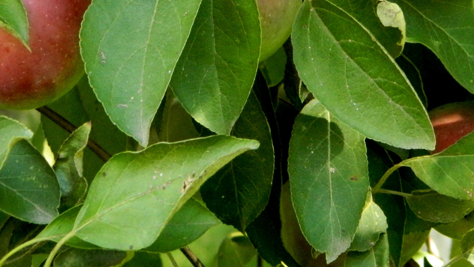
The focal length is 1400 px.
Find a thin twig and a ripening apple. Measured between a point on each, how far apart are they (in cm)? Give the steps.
Thin twig: at (73, 128), depth: about 63.7 cm
Ripening apple: at (48, 10), depth: about 53.6 cm
Offset across the image: about 5.6 cm
Depth offset = 63.7 - 53.6 = 10.1 cm
Straight-line distance = sqrt(offset across the image^2 + depth offset^2) = sqrt(5.6^2 + 10.1^2) = 11.5 cm
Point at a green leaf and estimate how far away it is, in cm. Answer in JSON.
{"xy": [140, 28], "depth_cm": 48.5}
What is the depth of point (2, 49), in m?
0.533
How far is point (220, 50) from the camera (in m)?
0.506
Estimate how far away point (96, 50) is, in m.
0.485
